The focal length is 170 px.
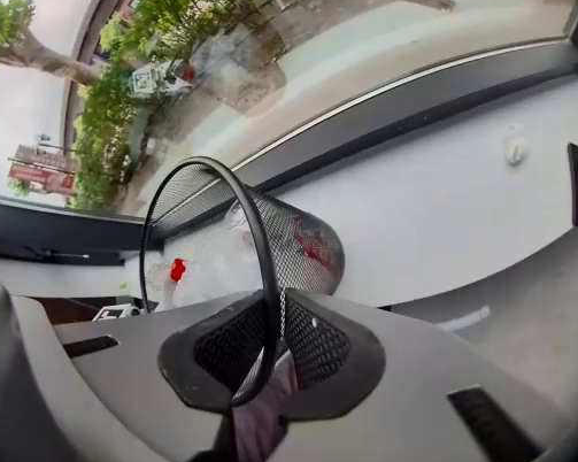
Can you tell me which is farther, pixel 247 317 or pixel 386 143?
pixel 386 143

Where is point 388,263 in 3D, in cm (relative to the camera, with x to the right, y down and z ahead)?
(17.6, 6.1, 29.2)

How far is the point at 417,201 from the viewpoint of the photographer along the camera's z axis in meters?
0.276

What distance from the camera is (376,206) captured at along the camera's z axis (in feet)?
1.017

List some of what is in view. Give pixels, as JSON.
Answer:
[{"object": "broad smooth white ledge", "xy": [452, 214]}]

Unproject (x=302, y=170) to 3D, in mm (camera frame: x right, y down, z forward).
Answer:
(32, -131, 364)

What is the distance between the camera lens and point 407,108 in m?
0.239

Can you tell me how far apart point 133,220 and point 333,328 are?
80.2 cm

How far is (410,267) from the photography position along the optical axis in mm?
276

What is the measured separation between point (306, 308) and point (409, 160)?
1.112 feet

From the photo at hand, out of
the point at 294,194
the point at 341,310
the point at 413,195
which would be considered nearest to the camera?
the point at 341,310

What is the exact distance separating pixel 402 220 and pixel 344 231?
0.109 meters

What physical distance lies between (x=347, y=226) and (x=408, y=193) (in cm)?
12.9

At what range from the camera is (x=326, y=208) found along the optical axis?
0.353 metres

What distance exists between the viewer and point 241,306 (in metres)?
0.091

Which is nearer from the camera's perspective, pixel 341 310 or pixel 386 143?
pixel 341 310

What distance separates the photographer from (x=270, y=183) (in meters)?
0.393

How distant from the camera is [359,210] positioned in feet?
1.061
